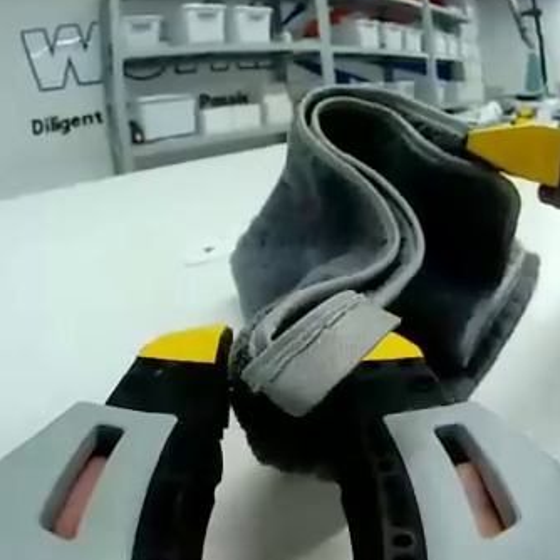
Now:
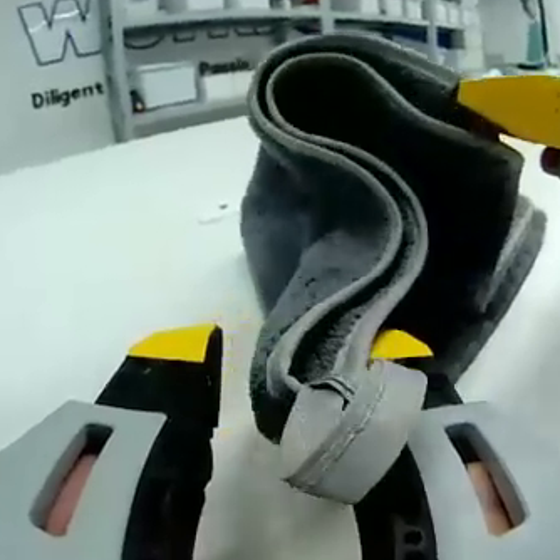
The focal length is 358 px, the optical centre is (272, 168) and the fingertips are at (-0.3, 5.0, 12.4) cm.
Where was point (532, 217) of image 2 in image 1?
[524, 261]
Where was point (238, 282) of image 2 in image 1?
[232, 319]
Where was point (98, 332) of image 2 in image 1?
[96, 357]
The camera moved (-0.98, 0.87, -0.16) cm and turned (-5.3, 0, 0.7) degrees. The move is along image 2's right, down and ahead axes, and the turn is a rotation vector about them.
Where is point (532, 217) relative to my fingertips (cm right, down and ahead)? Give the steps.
Match in image 1: (524, 261)
Lens distortion: too large to triangulate
Depth by eye ≈ 23.3 cm
Right of the camera ≈ 21.2 cm
Down from the camera ≈ 4.0 cm
Offset = (right, down, depth) - fingertips = (21.2, 4.0, 23.3) - (-0.3, 5.0, 12.4) = (21.5, -1.0, 10.9) cm
Is that point where the fingertips would close? no
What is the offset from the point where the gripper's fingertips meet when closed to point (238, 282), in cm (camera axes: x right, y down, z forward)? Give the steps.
Match in image 1: (232, 319)
Lens distortion: too large to triangulate
Depth by eye ≈ 24.8 cm
Right of the camera ≈ -2.4 cm
Down from the camera ≈ 8.2 cm
Offset = (right, down, depth) - fingertips = (-2.4, 8.2, 24.8) - (-0.3, 5.0, 12.4) = (-2.1, 3.2, 12.4) cm
Is that point where the fingertips would close? no
